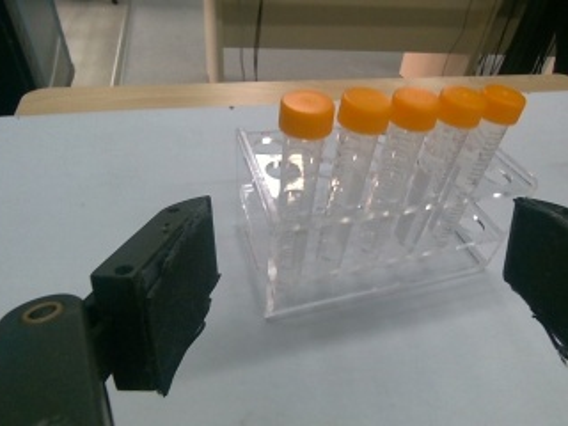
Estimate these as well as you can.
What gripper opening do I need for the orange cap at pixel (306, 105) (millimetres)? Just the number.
20
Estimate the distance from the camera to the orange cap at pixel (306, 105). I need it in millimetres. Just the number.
143
